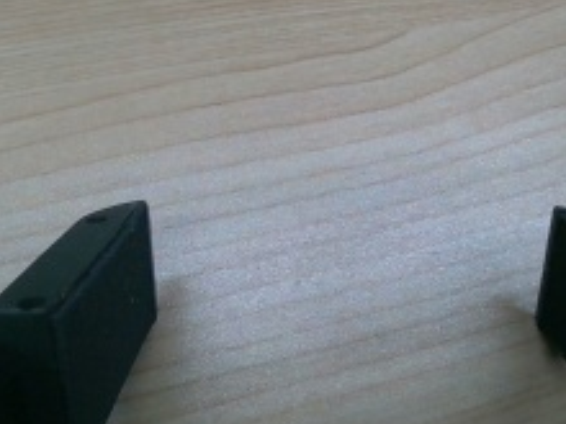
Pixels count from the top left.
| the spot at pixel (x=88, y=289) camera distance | 7.0 centimeters |
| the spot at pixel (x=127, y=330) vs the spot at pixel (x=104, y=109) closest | the spot at pixel (x=127, y=330) |
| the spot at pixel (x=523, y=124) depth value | 13.0 centimeters |
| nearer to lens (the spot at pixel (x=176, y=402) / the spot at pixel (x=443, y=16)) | the spot at pixel (x=176, y=402) |
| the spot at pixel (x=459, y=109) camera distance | 13.1 centimeters |
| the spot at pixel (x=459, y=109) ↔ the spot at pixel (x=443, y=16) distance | 3.0 centimeters |
